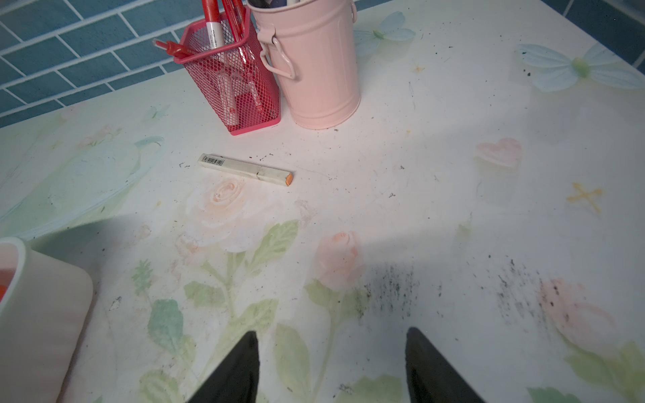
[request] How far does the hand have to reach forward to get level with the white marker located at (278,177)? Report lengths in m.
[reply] 0.169 metres
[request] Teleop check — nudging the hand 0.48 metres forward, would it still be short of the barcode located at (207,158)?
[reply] nope
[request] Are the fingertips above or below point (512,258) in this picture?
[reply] below
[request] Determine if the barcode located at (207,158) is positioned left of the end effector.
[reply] yep
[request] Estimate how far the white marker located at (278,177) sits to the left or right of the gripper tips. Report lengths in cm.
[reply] left: 5.2 centimetres
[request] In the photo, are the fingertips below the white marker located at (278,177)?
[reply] yep
